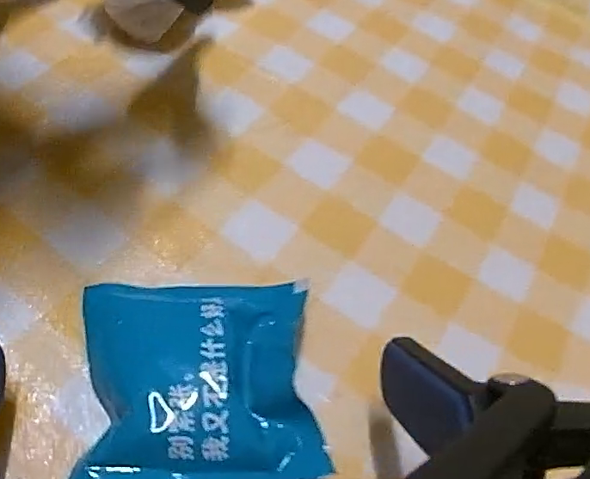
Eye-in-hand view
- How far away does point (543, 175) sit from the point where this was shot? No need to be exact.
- 10in
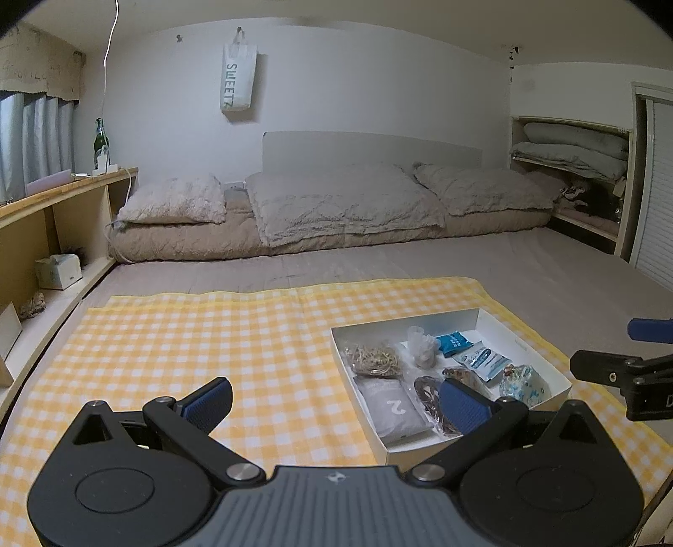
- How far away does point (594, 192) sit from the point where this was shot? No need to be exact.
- 47in
